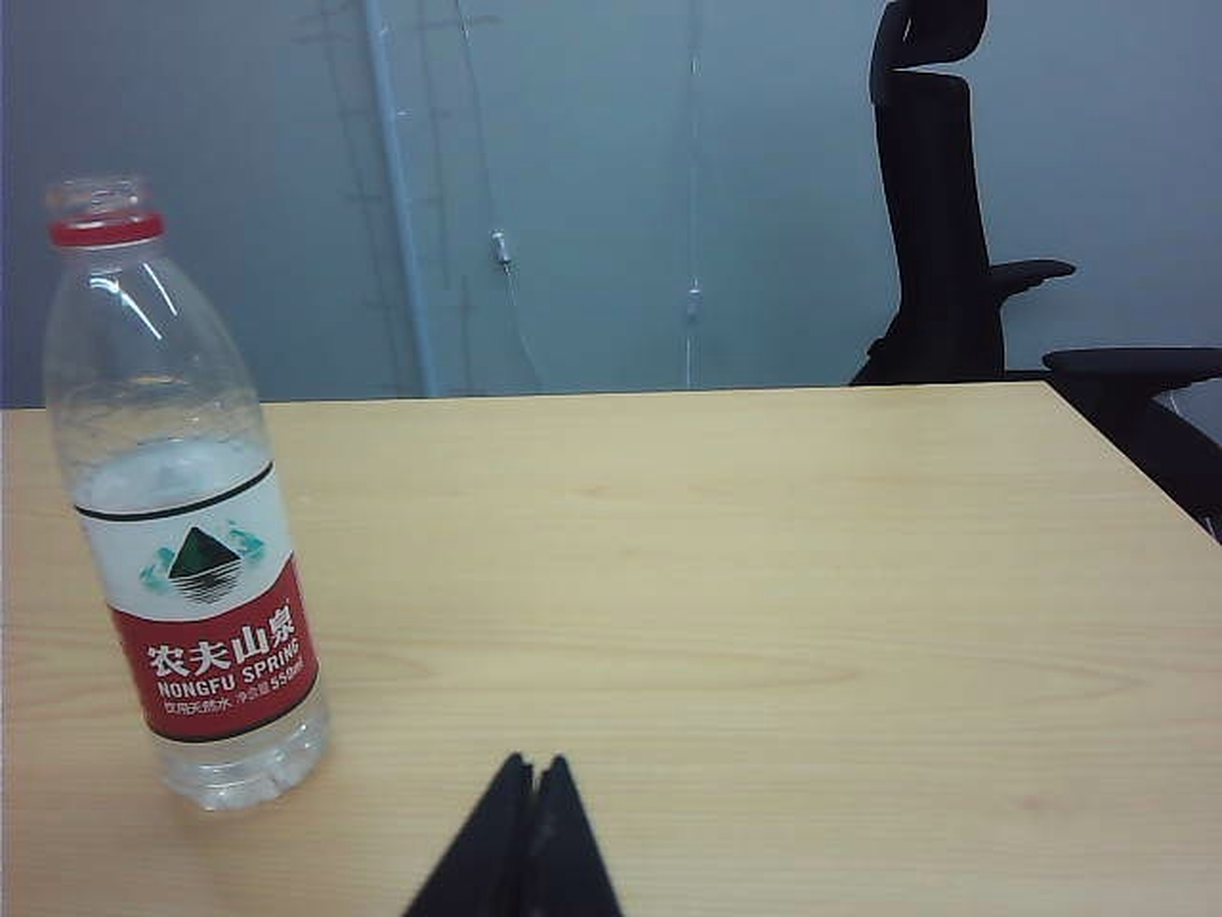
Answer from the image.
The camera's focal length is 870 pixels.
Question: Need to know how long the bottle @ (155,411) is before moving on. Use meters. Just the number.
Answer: 0.226

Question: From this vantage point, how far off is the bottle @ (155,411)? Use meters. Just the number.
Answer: 0.270

